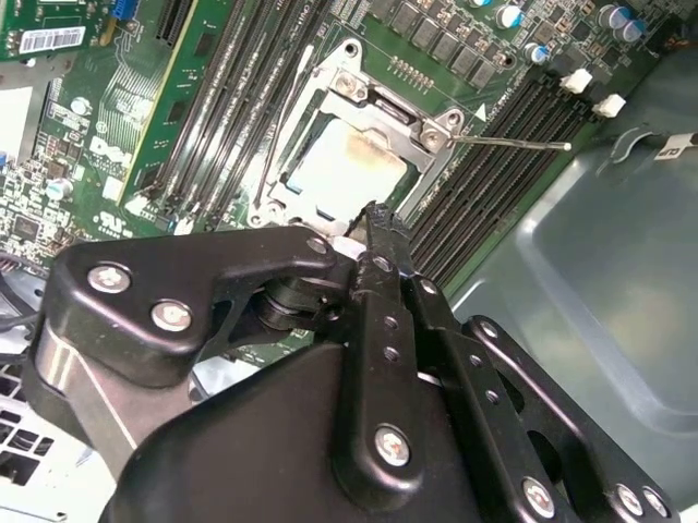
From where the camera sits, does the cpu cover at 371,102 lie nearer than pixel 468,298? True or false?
True.

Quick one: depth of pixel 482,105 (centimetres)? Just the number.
19.7

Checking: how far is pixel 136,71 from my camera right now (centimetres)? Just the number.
18.7

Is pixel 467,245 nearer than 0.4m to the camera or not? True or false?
True.

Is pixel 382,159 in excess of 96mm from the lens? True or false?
True.

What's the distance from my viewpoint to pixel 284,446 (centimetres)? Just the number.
6.2

